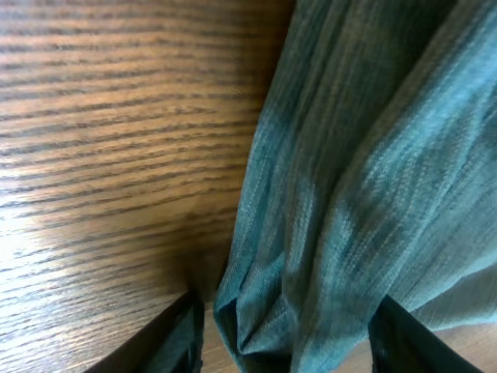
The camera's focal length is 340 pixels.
Query: Does the denim @ (429,200) come after or before the image centre in a left-to-right scan?
Result: After.
Query: If you kept only the pixel columns with index above width / 2, would the denim @ (429,200) still be visible?
Result: Yes.
